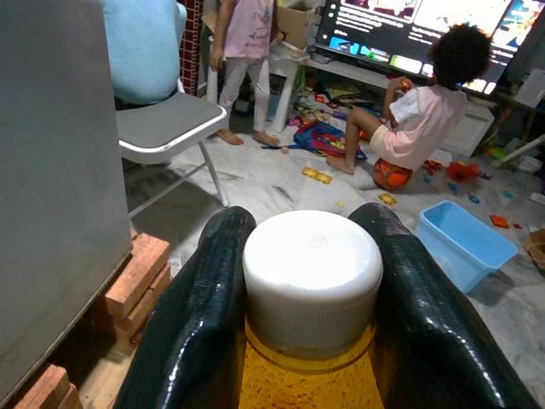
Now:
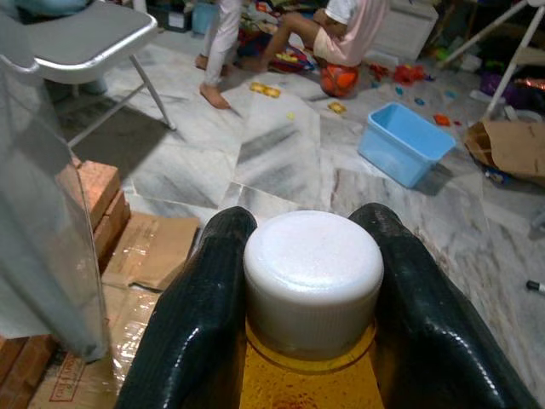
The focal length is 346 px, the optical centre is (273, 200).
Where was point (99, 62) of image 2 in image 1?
[171, 147]
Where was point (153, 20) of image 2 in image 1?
[224, 111]
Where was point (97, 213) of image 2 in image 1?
[142, 287]
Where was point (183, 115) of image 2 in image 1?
[236, 193]
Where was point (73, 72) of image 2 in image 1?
[147, 154]
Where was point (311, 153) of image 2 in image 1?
hidden
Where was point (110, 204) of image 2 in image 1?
[156, 277]
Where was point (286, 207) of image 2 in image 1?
hidden
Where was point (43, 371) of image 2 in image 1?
out of view
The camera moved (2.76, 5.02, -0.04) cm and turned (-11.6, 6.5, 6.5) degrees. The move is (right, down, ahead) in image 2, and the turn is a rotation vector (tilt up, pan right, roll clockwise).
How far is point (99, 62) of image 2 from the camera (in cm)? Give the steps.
Same point in image 1: (171, 147)
Lens distortion: small
Corrected for the turn = (171, 147) rotated by (11.6, -6.5, -6.5) degrees = (110, 84)
Parallax in y = 84 - 62 = 22 px
Pixels from centre = 84 - 200 = -116 px
Depth = (focal length · move down - pixels from centre · move ahead) / parallax = (346 · 5.02 - (-116) · (-0.04)) / 22 = (1736.92 - 4.64) / 22 = 1732.28 / 22 = 78.7 cm
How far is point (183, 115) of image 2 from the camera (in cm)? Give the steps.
Same point in image 1: (236, 193)
Lens distortion: small
Corrected for the turn = (236, 193) rotated by (11.6, -6.5, -6.5) degrees = (190, 128)
Parallax in y = 128 - 115 = 13 px
Pixels from centre = 128 - 200 = -72 px
Depth = (focal length · move down - pixels from centre · move ahead) / parallax = (346 · 5.02 - (-72) · (-0.04)) / 13 = (1736.92 - 2.88) / 13 = 1734.04 / 13 = 133.4 cm
